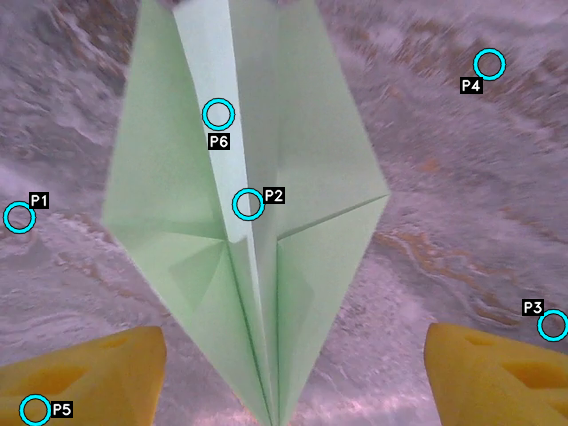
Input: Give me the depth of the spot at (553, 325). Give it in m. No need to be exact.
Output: 0.18 meters
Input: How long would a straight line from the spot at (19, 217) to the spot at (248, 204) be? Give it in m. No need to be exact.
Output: 0.11 meters
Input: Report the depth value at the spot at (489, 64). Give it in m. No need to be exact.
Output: 0.17 meters
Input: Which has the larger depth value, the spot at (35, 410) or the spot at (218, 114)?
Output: the spot at (218, 114)
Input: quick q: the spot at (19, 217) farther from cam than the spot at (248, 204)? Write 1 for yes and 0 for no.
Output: 1
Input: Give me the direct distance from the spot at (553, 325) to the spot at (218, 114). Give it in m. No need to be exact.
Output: 0.20 meters
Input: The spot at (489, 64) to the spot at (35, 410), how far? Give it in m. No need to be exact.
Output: 0.21 meters
